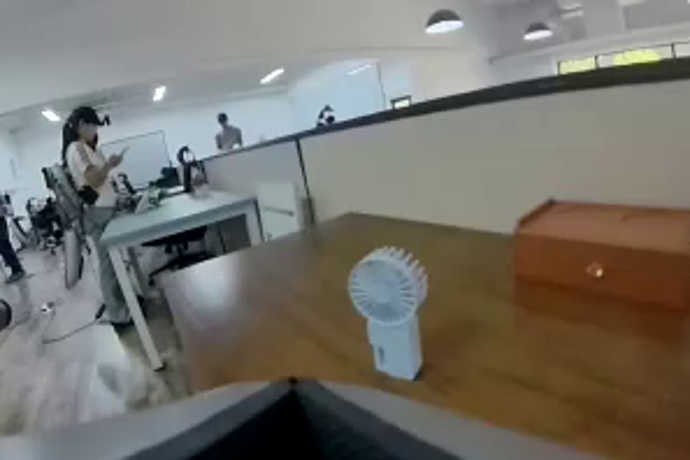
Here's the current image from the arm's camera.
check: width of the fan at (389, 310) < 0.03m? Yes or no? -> No.
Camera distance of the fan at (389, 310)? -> 31.7cm.
